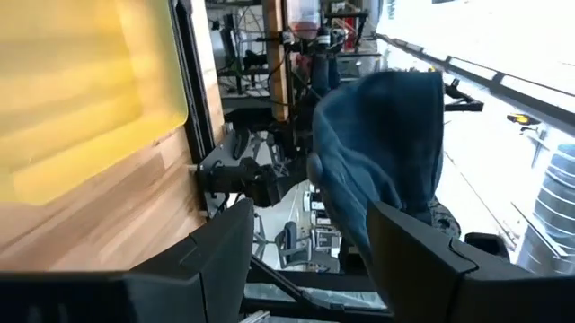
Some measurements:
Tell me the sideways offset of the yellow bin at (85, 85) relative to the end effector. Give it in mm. left: 245 mm
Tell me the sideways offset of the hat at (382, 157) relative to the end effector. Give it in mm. right: 54 mm
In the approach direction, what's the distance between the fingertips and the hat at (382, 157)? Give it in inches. 3.7 in
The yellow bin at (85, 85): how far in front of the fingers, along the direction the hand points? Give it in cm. 24.4 cm
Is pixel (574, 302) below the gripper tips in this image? yes
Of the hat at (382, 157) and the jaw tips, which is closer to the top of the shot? the hat at (382, 157)
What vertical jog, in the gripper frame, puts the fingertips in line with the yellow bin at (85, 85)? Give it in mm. up: 28 mm
